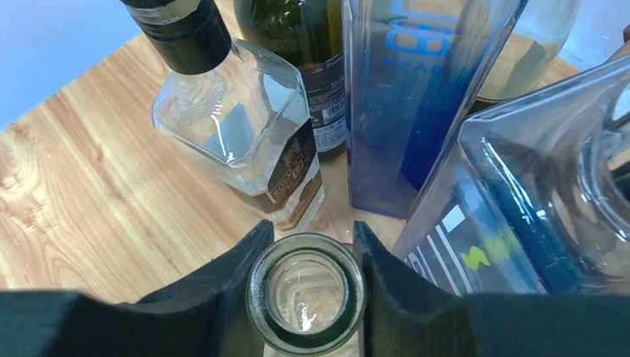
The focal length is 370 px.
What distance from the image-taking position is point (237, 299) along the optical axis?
8.6 cm

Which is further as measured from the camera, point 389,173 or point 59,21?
point 59,21

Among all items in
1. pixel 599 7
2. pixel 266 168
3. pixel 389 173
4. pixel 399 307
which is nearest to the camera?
pixel 399 307

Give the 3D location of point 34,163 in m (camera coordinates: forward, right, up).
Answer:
(0.417, -0.310, 0.017)

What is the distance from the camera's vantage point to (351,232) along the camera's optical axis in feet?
1.157

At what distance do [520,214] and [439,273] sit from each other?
6.4 centimetres

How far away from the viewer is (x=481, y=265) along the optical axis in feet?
0.329

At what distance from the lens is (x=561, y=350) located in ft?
0.097

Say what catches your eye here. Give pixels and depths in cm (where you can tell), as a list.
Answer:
- black cap (197, 42): 14.0 cm
- tall blue bottle (423, 81)
- dark green bottle (299, 21): 21.3 cm
- clear wine bottle (306, 299)

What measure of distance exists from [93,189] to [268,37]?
291 millimetres

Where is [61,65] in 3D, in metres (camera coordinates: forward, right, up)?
(0.464, -0.312, 0.139)

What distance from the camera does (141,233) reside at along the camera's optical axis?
1.229ft

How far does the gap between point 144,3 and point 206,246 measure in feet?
0.910

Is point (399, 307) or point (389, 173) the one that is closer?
point (399, 307)

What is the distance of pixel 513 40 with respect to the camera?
0.228 m

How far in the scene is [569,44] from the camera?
0.405 m

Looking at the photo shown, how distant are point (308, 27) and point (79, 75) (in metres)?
0.376

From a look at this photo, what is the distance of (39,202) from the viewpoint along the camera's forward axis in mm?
399
